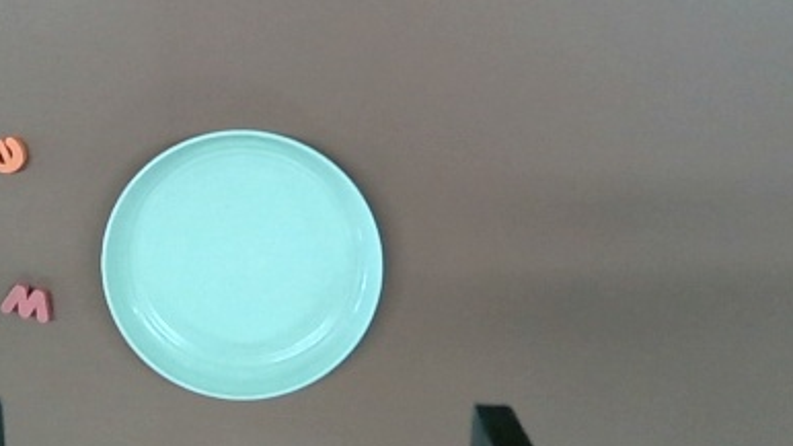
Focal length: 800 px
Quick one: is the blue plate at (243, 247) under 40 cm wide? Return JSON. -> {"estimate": true}
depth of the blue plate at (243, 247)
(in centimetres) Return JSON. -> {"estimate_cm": 58.1}
